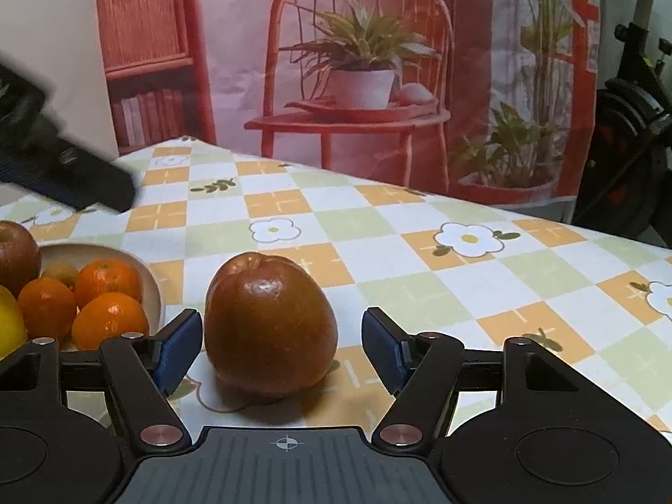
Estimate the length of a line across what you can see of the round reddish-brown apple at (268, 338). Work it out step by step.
True size ≈ 6.2 cm
Edge pixels: (260, 396), (280, 256)
Size in pixels = √((280 − 260)² + (396 − 256)²) = 141 px
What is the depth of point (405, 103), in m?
0.83
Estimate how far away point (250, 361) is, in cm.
15.6
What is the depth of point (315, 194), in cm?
38.7
